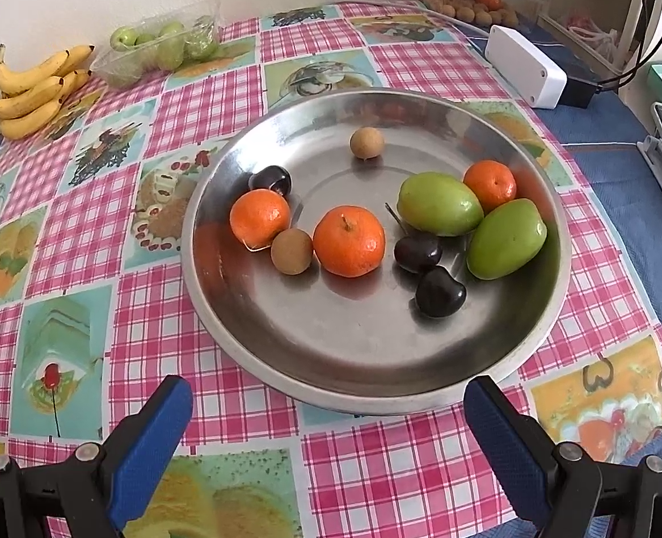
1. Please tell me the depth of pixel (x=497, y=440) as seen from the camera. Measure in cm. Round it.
8 cm
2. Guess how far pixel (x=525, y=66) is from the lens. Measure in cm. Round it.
27 cm
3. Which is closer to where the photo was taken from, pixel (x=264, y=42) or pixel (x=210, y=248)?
pixel (x=210, y=248)
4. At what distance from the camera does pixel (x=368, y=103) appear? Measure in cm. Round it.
25 cm
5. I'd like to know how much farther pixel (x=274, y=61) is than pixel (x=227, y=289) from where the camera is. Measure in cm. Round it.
15 cm
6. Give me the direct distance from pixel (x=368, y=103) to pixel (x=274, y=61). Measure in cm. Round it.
17 cm
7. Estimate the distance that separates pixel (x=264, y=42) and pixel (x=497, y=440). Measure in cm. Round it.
48 cm
